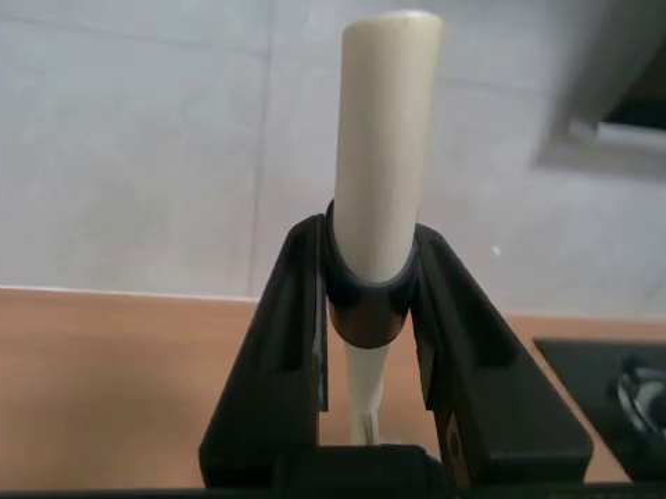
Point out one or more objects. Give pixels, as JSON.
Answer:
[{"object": "cream handle", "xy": [385, 125]}]

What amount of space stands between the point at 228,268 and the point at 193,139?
0.226 metres

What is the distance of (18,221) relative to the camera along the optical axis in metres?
0.672

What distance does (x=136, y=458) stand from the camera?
0.484 m

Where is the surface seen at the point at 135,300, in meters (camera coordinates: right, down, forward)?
(-0.308, 0.079, 0.699)

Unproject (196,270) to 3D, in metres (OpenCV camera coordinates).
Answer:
(-0.229, 0.036, 0.756)

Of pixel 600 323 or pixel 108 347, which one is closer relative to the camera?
pixel 108 347

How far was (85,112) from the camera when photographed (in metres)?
0.600

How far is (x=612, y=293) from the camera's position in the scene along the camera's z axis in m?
0.910

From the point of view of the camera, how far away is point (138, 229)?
702 millimetres

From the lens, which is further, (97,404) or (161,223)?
(161,223)

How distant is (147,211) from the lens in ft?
2.257

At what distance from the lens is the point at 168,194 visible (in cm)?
67.7

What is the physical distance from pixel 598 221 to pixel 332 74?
54.6 centimetres

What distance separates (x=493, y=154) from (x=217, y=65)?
426mm

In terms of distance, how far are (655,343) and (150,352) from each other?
918 millimetres

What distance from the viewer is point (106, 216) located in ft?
2.244
